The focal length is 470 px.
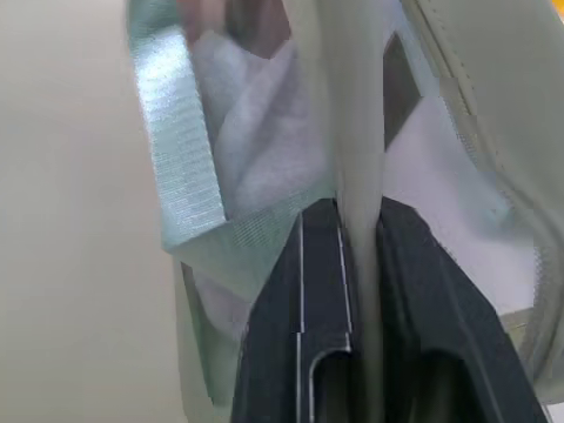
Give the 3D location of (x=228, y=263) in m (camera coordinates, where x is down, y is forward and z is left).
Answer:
(0.012, 0.111, 0.012)

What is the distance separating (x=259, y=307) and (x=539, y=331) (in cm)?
5.7

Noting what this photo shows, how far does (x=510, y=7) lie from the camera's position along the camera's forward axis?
0.11 metres

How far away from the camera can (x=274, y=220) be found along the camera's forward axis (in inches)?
4.00

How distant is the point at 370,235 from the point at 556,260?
1.67 inches

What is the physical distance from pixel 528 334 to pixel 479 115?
0.156 ft

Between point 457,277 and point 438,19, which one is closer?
point 457,277

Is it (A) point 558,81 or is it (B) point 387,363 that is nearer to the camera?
(B) point 387,363

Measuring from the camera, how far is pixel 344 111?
3.25 inches

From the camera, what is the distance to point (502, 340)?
6.0 centimetres

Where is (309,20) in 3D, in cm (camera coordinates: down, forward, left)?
(-4.0, 9.4, -0.6)

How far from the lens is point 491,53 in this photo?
10.5 centimetres

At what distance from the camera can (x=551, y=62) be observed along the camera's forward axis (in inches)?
4.15

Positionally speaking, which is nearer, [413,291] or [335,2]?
[413,291]

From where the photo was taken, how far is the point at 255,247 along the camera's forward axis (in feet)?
0.35

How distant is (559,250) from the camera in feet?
0.30

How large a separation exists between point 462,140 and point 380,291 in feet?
0.17

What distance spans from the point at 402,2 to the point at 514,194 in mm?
52

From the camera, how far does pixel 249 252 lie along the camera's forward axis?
0.351ft

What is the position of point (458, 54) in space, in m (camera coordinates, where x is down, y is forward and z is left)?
(-0.037, 0.105, -0.041)

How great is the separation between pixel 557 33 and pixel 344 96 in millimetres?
64
